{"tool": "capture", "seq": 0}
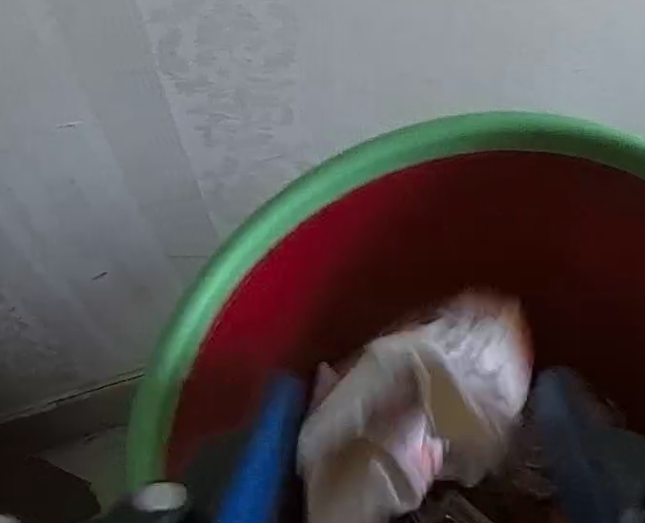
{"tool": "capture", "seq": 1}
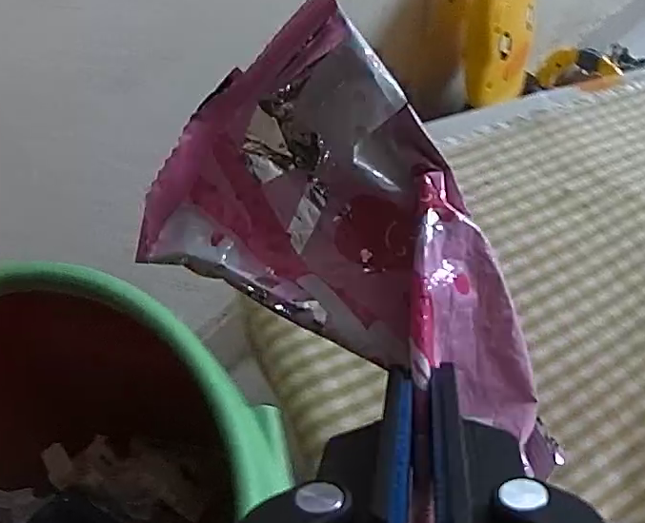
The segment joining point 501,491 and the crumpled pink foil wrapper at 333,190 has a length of 80mm.
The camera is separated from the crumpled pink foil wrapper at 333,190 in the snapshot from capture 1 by 136mm.
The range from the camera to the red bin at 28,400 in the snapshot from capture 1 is 334mm.
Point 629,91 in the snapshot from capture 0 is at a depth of 443mm.
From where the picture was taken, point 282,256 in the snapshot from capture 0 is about 201mm away.
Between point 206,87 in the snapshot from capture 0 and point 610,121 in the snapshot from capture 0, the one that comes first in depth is point 206,87 in the snapshot from capture 0.
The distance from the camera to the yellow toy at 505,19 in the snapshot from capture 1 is 634mm.
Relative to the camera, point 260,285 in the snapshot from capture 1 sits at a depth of 136mm.
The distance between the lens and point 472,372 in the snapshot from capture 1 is 129mm.
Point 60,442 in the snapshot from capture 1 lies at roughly 368mm from the camera.
